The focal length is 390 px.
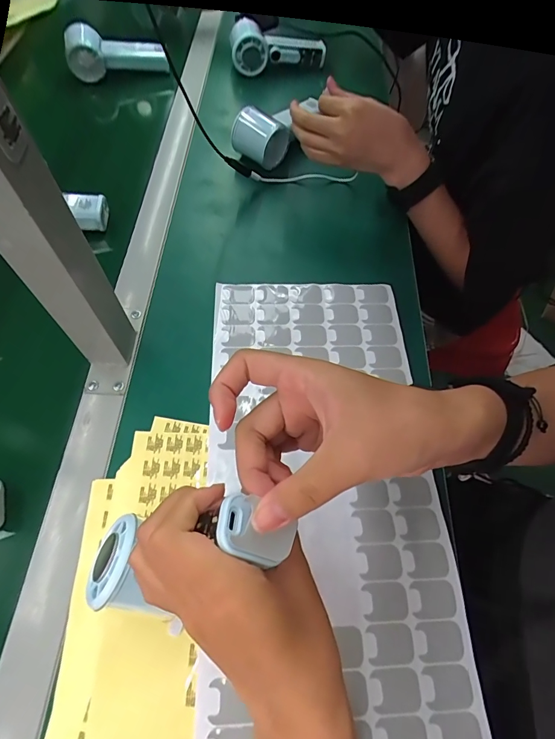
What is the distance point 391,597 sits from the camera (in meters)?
0.29

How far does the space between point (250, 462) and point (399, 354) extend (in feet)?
0.80

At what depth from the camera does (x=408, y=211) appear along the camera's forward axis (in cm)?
46.4

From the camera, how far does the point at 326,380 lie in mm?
193

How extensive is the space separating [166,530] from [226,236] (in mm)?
376

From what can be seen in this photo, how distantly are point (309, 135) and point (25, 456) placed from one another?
72.7cm

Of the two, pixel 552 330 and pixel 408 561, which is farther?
pixel 552 330

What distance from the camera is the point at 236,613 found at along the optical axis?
17.2cm

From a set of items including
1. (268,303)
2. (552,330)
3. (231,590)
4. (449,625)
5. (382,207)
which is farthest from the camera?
(552,330)

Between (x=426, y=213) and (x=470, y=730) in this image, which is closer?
(x=470, y=730)

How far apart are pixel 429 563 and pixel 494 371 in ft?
2.05

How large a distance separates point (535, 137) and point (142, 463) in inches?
17.43

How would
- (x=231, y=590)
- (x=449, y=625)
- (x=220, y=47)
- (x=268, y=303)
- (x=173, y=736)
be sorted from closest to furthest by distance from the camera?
1. (x=231, y=590)
2. (x=173, y=736)
3. (x=449, y=625)
4. (x=268, y=303)
5. (x=220, y=47)

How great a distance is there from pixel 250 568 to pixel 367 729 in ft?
0.60

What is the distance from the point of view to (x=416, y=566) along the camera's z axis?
303 mm

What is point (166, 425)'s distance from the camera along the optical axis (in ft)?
1.17

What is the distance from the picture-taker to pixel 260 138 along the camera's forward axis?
501 mm

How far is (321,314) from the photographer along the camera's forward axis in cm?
41.4

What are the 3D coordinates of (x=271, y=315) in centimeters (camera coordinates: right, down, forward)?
(-0.7, -5.7, 41.1)

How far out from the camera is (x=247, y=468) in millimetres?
203

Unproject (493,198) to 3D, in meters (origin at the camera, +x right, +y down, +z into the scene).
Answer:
(0.224, -0.178, 0.405)

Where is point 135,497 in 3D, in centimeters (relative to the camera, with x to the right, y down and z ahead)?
(-11.9, 10.7, 32.5)

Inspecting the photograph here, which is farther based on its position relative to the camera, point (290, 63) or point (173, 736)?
point (290, 63)
